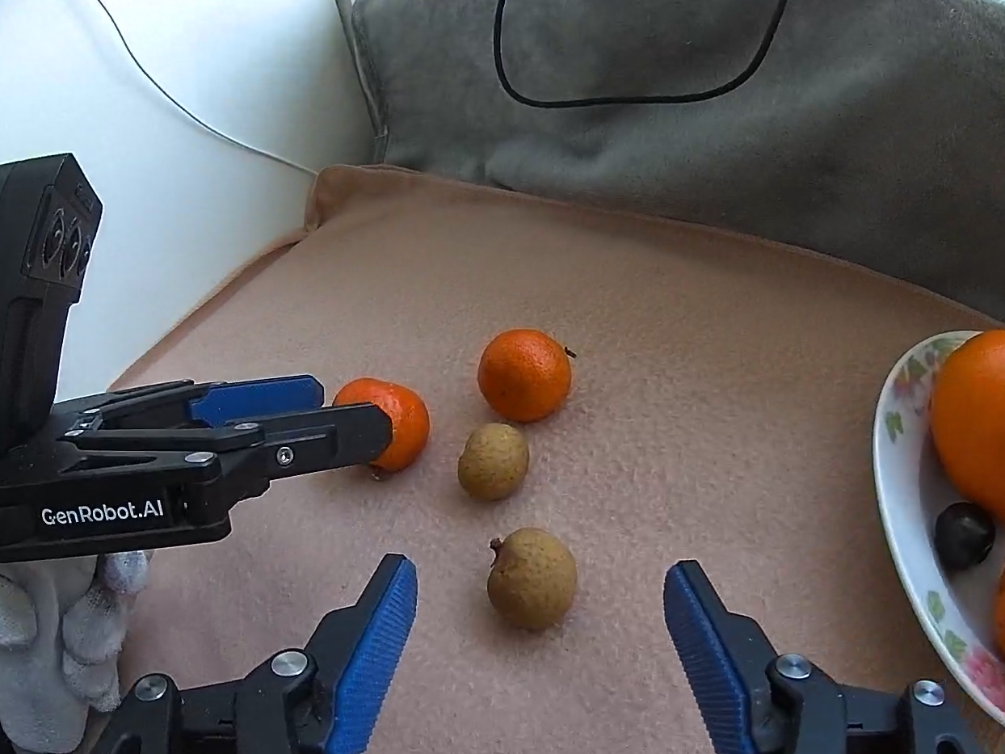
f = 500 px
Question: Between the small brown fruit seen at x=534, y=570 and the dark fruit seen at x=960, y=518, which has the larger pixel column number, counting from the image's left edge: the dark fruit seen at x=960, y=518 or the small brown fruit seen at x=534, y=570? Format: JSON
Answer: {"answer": "the dark fruit"}

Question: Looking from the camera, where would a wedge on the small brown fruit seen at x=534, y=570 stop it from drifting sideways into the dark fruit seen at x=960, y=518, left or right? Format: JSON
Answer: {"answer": "right"}

